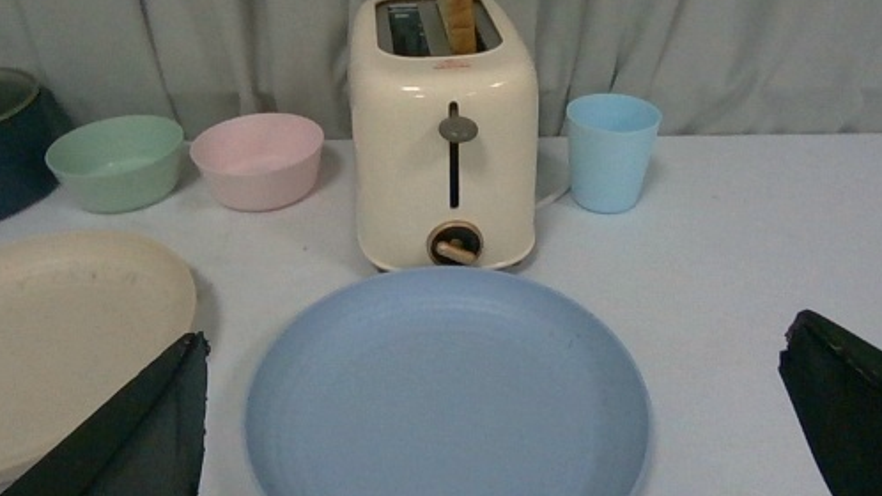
Input: How much space is there between your fingertips and the blue plate seen at column 447, row 424? A rough figure will do. Use a full sentence.
Output: The distance from the fingertips to the blue plate seen at column 447, row 424 is 329 millimetres.
